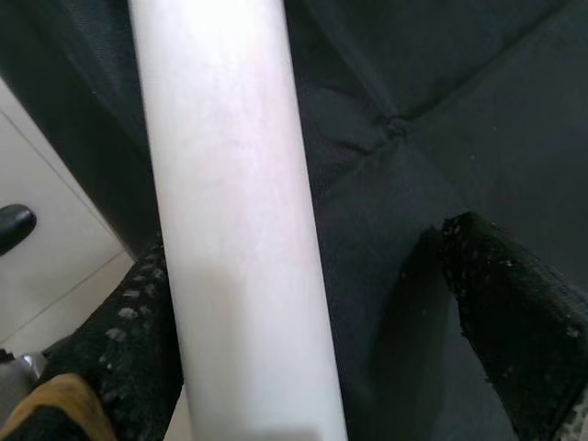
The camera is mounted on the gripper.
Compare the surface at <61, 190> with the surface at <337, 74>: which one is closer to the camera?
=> The surface at <337, 74>
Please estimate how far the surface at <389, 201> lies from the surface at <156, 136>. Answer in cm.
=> About 6.3 cm
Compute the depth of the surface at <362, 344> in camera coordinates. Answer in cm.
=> About 9.9 cm
